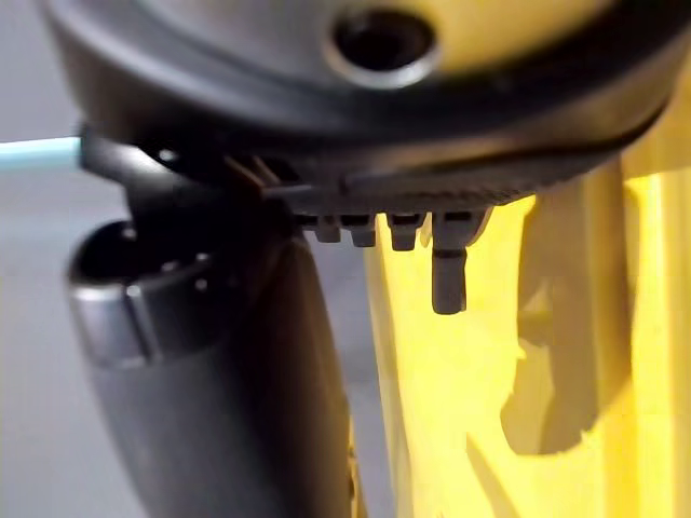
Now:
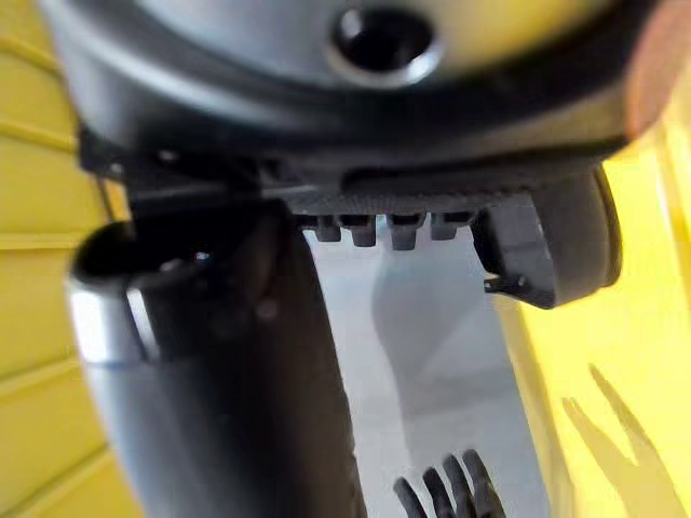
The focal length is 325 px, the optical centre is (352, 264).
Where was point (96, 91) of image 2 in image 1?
moved
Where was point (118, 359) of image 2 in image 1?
moved
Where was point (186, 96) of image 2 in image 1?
moved
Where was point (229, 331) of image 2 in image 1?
on the gripper
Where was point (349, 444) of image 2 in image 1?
on the gripper
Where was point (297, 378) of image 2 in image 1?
on the gripper
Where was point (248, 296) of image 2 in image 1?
on the gripper
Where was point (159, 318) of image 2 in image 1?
on the gripper
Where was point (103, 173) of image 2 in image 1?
on the gripper
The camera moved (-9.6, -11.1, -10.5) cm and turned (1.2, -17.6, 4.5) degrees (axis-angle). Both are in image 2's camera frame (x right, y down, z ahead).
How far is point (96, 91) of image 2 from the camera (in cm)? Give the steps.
Same point in image 1: it moved, so can't triangulate
Depth by eye: about 4.9 cm
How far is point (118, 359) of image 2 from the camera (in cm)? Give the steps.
Same point in image 1: it moved, so can't triangulate
Depth by eye: about 4.5 cm
